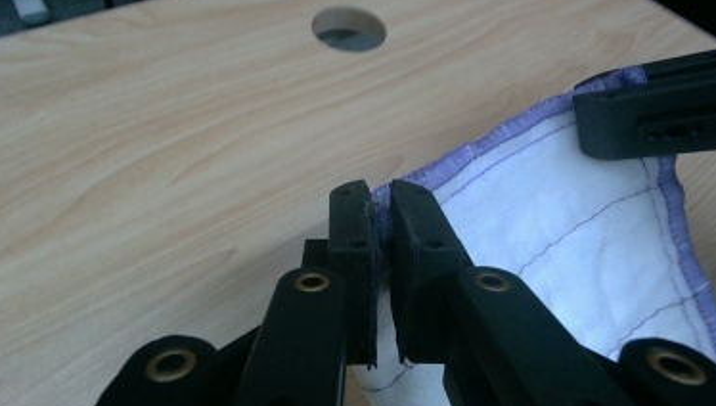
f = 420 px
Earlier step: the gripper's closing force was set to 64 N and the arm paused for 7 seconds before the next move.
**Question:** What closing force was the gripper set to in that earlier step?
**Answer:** 64 N

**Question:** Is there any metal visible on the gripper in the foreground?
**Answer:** Yes, there are brass-coloured rings on its joints.

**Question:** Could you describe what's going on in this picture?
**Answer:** Two black robotic grippers are holding a white cloth with purple edging, one in the foreground and the other at the upper right. The cloth has dark stitched lines across it. Behind it is a light wood-grain surface with a round hole in it.

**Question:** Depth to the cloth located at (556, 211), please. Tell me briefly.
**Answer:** About 13.8cm from the camera.

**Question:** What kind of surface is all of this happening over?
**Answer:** A light wood-grain tabletop

